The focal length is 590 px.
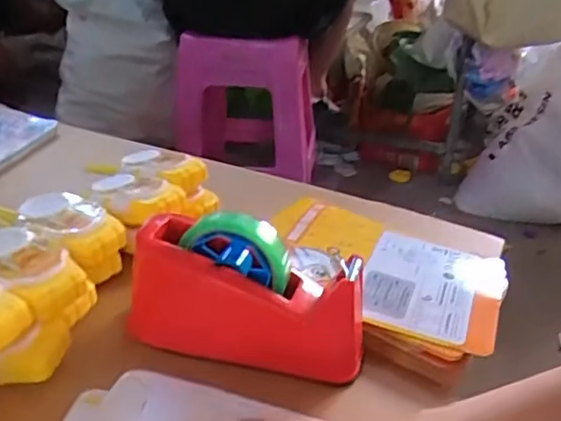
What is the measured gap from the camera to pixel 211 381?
1.592 feet

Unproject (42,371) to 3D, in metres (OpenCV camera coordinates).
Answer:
(-0.184, 0.124, 0.479)

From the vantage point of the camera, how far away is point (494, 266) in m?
0.62

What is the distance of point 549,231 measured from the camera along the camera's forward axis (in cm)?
148.6

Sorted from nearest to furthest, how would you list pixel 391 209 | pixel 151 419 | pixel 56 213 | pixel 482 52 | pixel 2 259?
pixel 151 419 → pixel 2 259 → pixel 56 213 → pixel 391 209 → pixel 482 52

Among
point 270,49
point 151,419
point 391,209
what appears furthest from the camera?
point 270,49

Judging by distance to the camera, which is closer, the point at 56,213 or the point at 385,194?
the point at 56,213

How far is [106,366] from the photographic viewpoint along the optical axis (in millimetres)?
503

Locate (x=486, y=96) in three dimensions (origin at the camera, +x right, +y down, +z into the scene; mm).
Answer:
(554, -306, 1525)

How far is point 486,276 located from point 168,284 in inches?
12.78

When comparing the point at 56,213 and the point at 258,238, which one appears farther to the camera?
the point at 56,213

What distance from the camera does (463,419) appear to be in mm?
386

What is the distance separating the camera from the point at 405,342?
1.709 feet

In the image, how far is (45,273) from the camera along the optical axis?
50.1 cm

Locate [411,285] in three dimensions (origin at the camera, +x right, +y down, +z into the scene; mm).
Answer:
(131, 74, 579)

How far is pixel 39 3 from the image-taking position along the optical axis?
2.24 meters

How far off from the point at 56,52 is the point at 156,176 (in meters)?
1.97

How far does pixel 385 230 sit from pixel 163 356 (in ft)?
0.94

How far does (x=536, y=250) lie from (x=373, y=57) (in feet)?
2.72

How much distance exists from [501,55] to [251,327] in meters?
1.18

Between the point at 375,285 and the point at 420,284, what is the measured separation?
1.77 inches

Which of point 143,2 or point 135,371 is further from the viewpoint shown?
point 143,2

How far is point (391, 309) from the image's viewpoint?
0.54m
